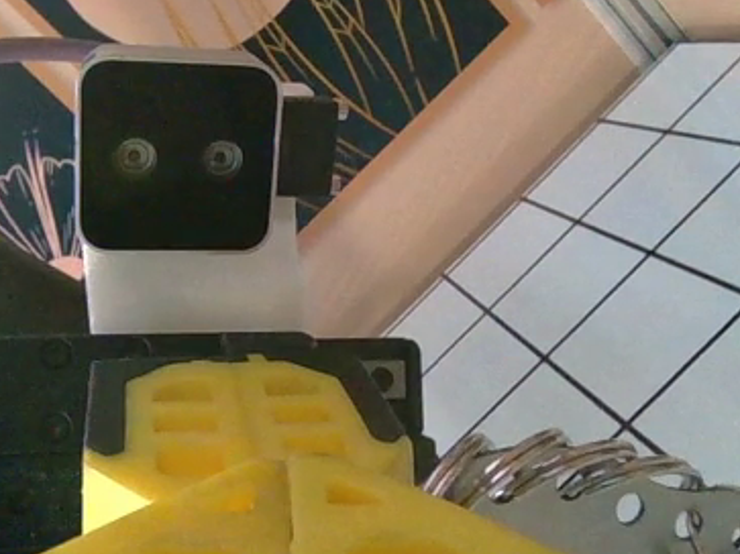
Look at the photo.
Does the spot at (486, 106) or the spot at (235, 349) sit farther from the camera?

The spot at (486, 106).

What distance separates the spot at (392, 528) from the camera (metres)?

Around 0.075 m.

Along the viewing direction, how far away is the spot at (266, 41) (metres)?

Around 0.720 m.

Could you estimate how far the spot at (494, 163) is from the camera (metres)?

Around 0.803 m.

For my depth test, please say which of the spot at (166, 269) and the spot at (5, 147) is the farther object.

The spot at (5, 147).

